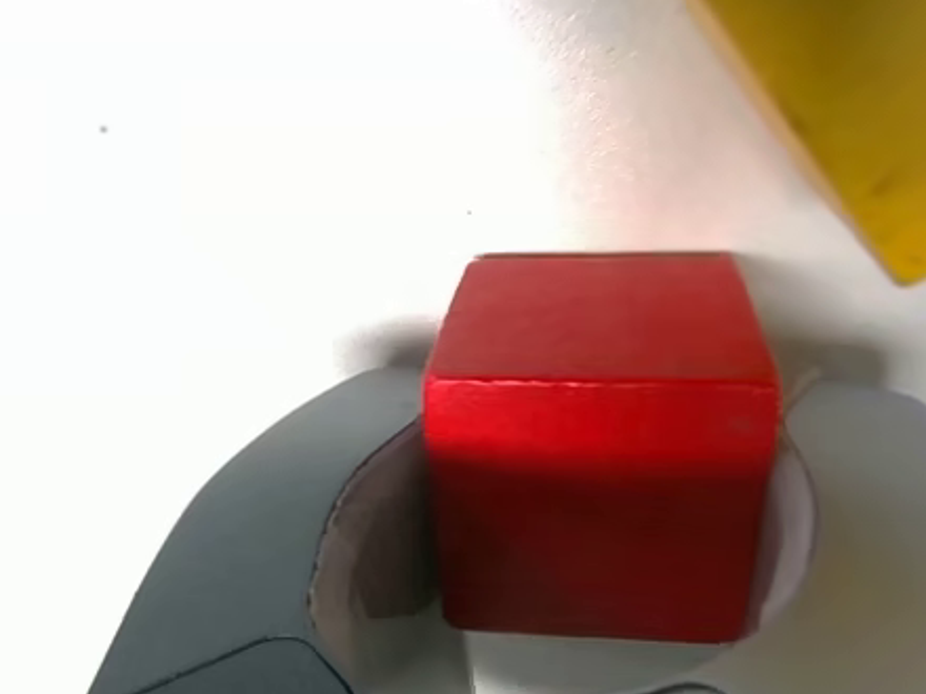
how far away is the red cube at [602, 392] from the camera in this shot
~3.6 in
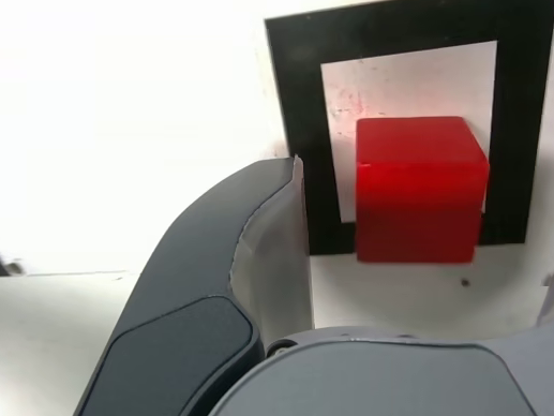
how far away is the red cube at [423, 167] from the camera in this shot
~5.0 in
